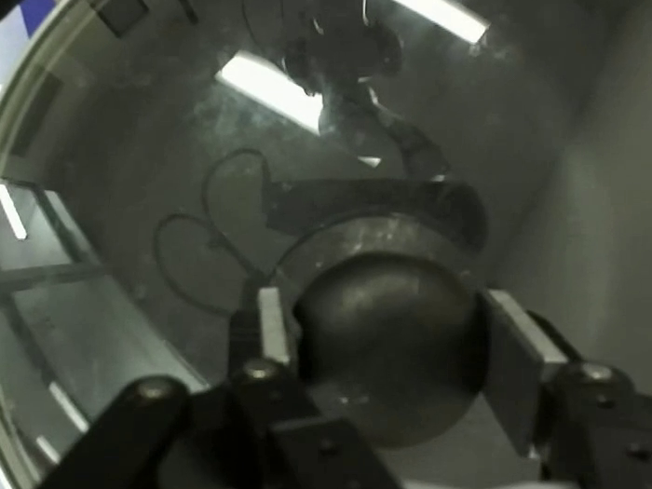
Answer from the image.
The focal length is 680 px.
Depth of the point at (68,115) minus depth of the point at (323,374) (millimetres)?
39 millimetres

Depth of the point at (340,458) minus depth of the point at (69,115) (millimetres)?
-101 millimetres

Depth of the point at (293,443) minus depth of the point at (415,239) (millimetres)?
-76 millimetres

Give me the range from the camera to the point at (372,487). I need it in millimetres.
90 millimetres

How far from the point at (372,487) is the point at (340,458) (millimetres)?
7 millimetres

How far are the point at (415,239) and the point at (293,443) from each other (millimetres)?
86 millimetres

